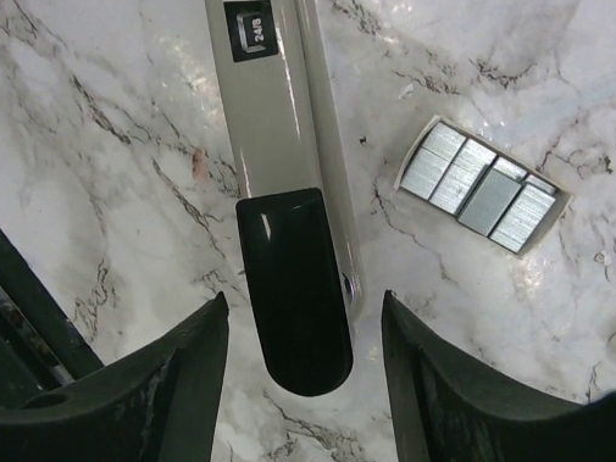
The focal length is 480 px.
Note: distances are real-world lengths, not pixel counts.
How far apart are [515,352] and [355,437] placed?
83 mm

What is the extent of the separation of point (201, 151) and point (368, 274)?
0.269ft

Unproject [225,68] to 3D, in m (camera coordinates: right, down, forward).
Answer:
(-0.023, -0.045, 0.134)

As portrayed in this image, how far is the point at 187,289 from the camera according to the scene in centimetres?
20.6

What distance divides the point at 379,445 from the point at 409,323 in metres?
0.133

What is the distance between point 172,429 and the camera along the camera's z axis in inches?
3.73

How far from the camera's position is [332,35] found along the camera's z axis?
0.554ft

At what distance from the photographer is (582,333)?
0.194m

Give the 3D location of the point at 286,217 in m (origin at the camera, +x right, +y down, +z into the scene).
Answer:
(-0.006, -0.004, 0.134)

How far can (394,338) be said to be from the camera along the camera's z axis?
12.4cm

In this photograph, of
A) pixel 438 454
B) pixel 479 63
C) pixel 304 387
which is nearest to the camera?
pixel 438 454

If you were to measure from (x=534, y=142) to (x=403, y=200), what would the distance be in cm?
5.2

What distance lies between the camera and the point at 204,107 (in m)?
0.181

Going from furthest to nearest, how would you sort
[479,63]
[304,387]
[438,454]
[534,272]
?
[534,272] → [479,63] → [304,387] → [438,454]

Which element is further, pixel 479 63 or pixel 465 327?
pixel 465 327

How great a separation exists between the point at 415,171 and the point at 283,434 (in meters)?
0.139

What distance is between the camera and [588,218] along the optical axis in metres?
0.179

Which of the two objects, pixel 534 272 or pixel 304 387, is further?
pixel 534 272

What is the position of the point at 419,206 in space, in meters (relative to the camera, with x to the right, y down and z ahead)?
(0.043, -0.009, 0.184)

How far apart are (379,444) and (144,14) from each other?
8.10 inches

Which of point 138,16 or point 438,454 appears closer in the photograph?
point 438,454

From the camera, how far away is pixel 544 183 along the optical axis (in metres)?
0.170

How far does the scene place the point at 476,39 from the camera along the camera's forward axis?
164 mm
